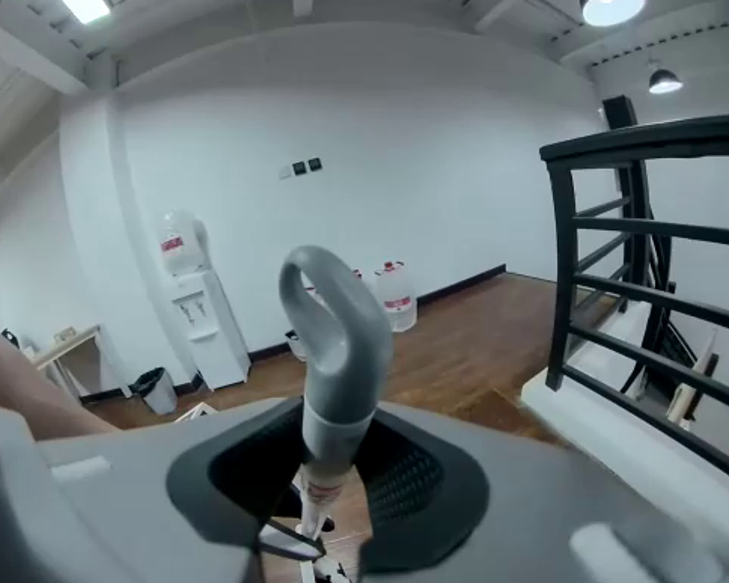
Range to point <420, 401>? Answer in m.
It's 1.07 metres away.
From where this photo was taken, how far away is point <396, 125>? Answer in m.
It's about 1.66 metres away.
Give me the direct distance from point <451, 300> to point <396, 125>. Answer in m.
Roughly 1.59 metres.
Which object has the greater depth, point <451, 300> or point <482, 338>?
I'd go with point <451, 300>.
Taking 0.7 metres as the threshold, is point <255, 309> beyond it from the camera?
Yes.
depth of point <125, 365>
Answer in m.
Estimated at 1.18 metres.
